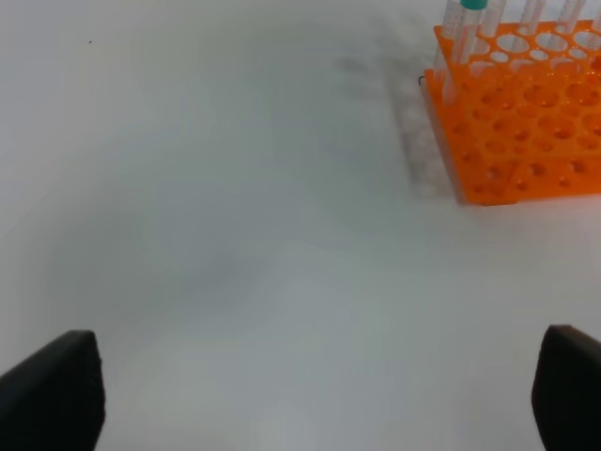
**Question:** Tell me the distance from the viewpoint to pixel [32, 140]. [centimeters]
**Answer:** 49.5

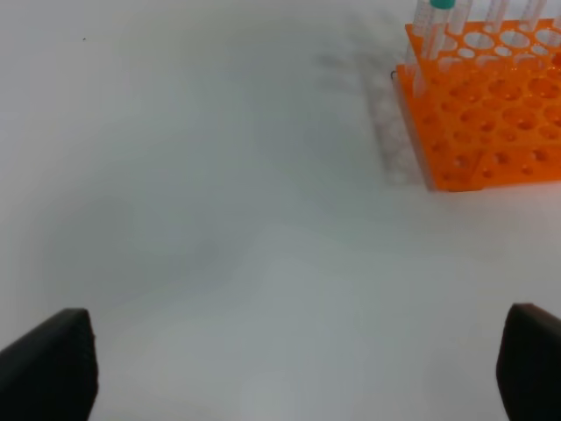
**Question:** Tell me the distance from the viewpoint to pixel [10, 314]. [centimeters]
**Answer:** 38.7

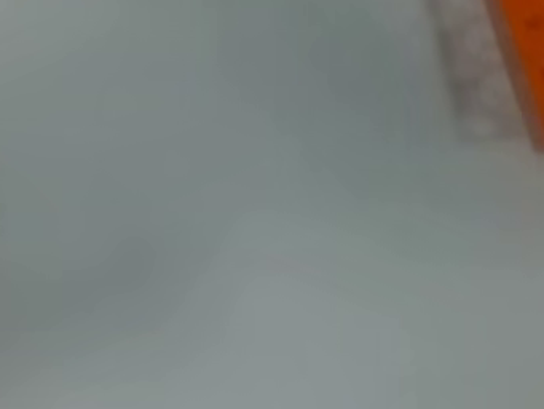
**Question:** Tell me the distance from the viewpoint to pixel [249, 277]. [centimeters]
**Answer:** 42.5

